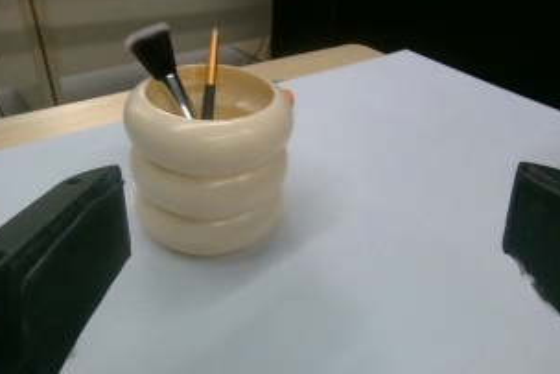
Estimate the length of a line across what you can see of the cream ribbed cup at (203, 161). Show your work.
Actual span ≈ 9.3 cm
Opposite edges: (131, 172), (284, 150)
Span in pixels = sqrt((284 - 131)^2 + (172 - 150)^2) = 155 px
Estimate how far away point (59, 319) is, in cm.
6.5
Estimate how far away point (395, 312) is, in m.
0.24
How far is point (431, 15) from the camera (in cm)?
112.1
